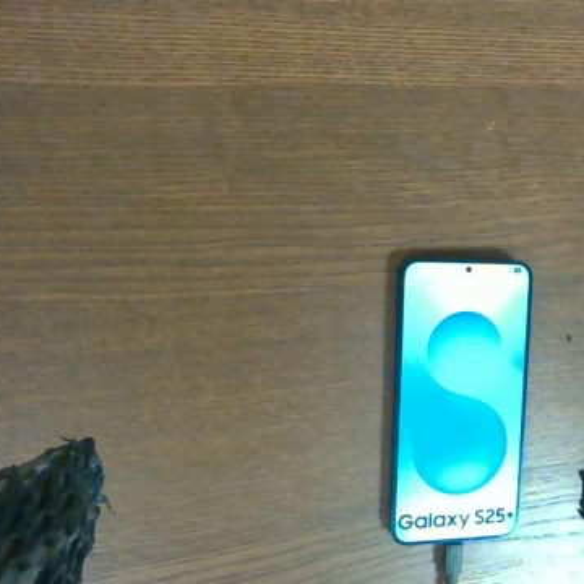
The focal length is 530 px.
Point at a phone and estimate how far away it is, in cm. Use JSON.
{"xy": [466, 297], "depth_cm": 28.8}
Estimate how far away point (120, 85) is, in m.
0.256
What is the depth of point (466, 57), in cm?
28.9
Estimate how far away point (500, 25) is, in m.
0.292
